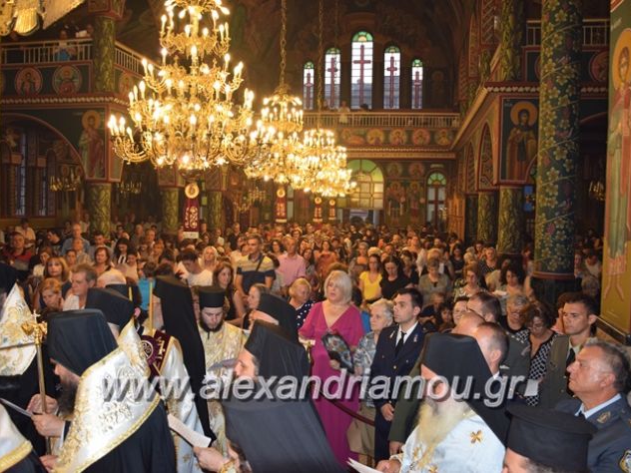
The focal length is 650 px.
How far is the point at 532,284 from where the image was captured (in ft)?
33.9

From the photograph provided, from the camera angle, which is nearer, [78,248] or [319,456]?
[319,456]

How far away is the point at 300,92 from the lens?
117ft

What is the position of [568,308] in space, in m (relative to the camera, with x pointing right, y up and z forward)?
(2.03, -0.58, 5.26)

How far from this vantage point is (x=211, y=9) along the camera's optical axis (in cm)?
931

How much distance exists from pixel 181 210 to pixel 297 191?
9263 mm

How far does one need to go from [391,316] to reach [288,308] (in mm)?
1603

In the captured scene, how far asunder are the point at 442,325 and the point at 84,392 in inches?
177

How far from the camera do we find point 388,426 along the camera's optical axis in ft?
17.8

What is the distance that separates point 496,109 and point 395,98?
21561 millimetres

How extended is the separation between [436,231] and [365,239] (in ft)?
47.4

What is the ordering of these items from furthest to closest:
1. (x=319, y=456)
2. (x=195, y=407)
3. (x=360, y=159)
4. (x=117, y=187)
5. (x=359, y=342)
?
(x=360, y=159) > (x=117, y=187) > (x=359, y=342) > (x=195, y=407) > (x=319, y=456)

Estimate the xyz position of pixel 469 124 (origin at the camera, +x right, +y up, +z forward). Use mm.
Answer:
(5137, 3742, 21800)

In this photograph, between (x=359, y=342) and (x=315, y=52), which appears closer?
(x=359, y=342)

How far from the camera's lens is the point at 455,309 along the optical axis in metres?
6.32

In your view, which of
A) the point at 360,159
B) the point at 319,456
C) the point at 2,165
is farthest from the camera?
the point at 360,159

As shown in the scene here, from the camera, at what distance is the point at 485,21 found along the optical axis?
19.6m

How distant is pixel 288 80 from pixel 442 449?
109 ft

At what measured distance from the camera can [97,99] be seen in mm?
15998

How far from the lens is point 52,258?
8.15 metres

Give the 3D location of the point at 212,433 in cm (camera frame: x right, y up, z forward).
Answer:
(-79, -150, 496)

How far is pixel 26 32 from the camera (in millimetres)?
6643

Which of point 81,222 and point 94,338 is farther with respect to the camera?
point 81,222
